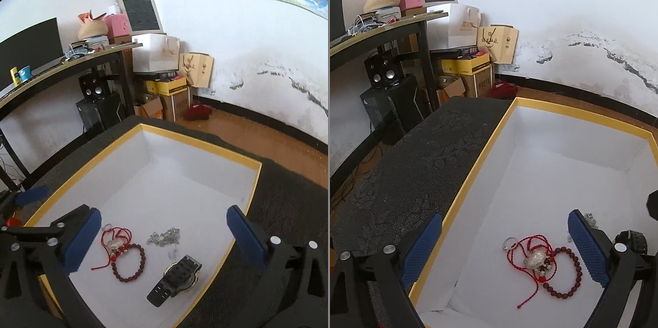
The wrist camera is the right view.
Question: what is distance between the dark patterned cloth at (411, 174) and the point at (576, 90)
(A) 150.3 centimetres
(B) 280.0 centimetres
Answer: A

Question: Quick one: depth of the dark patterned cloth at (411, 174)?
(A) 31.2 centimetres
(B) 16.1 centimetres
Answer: A

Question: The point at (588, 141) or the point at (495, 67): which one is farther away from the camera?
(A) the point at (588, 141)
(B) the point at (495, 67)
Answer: B

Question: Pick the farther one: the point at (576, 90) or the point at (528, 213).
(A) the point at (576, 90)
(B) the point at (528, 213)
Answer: A

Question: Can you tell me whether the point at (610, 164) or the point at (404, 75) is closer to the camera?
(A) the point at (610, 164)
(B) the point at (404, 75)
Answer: A

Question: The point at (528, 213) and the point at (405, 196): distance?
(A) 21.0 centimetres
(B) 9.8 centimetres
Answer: A

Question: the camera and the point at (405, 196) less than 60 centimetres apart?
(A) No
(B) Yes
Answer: B

